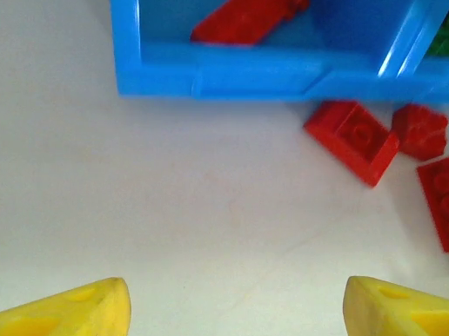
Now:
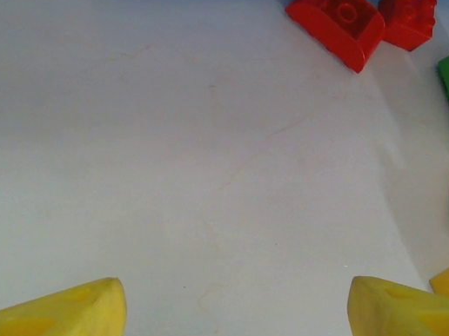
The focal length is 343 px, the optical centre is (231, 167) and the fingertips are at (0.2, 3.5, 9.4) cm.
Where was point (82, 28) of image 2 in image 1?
[111, 151]
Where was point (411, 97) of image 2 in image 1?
[424, 209]
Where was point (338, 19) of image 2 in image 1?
[352, 143]
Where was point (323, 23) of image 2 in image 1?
[338, 145]
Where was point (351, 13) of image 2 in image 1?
[365, 135]
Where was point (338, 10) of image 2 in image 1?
[353, 133]
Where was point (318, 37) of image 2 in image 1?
[334, 152]
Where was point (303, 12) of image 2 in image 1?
[319, 134]
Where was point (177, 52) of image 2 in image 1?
[199, 171]
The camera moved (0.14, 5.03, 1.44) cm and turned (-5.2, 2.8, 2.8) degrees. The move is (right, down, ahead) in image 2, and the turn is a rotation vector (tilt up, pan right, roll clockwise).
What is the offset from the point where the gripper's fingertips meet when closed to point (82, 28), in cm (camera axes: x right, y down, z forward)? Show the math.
In image 1: (111, 151)
Lens distortion: small
Without the rotation = (111, 151) rotated by (5.2, -2.8, -2.8) degrees = (89, 125)
Parallax in y = 125 - 28 = 97 px
Pixels from centre = 125 - 167 = -42 px
Depth = (focal length * move down - pixels from centre * move ahead) / parallax = (343 * 5.03 - (-42) * 1.44) / 97 = (1725.29 - (-60.48)) / 97 = 1785.77 / 97 = 18.4 cm
Right of the camera = (x - centre x) * depth / focal length = (82 - 231) * 18.4 / 343 = -8.0 cm
Down from the camera = (y - centre y) * depth / focal length = (28 - 167) * 18.4 / 343 = -7.5 cm
From the fingertips = (right, down, depth) - fingertips = (-8.0, -7.5, 18.4) - (0.2, 3.5, 9.4) = (-8.2, -11.0, 9.0) cm
Is that point where the fingertips would close? no
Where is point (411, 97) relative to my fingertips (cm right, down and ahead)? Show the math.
In image 1: (424, 209)
Lens distortion: small
Without the rotation = (424, 209) rotated by (5.2, -2.8, -2.8) degrees = (403, 168)
Parallax in y = 168 - 97 = 71 px
Pixels from centre = 168 - 167 = 1 px
Depth = (focal length * move down - pixels from centre * move ahead) / parallax = (343 * 5.03 - 1 * 1.44) / 71 = (1725.29 - 1.44) / 71 = 1723.85 / 71 = 24.3 cm
Right of the camera ≈ 12.8 cm
Down from the camera ≈ -5.1 cm
From the fingertips = (right, down, depth) - fingertips = (12.8, -5.1, 24.3) - (0.2, 3.5, 9.4) = (12.6, -8.6, 14.9) cm
Is that point where the fingertips would close? no
